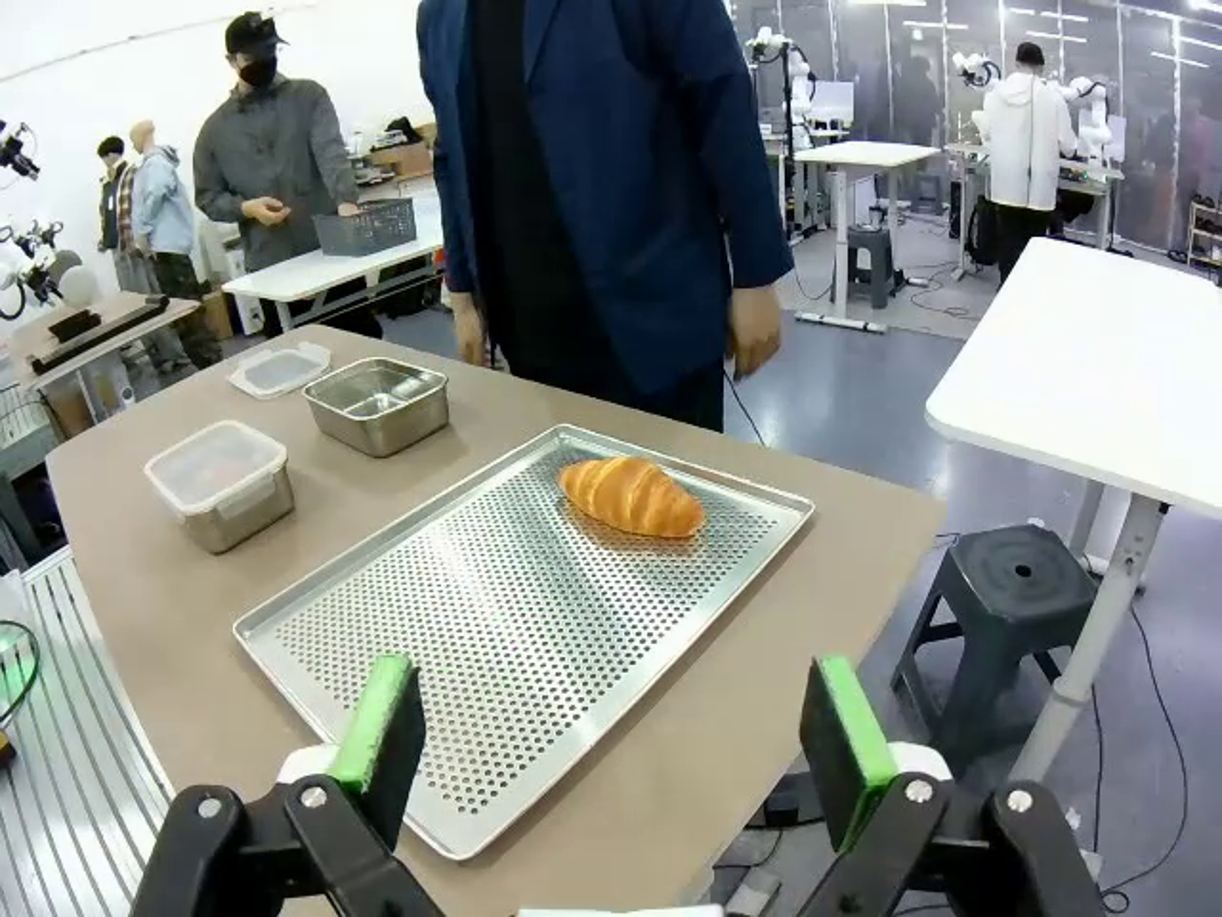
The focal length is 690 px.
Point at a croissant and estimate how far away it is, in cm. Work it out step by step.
Pixel: (625, 491)
Edges: (617, 526), (648, 463)
Size in the image = √((648 − 617)² + (526 − 463)²) = 70 px
Actual size ≈ 6.0 cm
Depth = focal length × actual size ÷ size in the image = 690 × 6.0 ÷ 70 = 59.1 cm
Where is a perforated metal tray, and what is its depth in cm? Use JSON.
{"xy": [537, 616], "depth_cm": 50.9}
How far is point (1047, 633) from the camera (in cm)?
102.6
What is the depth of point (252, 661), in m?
0.483
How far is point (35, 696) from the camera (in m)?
0.617
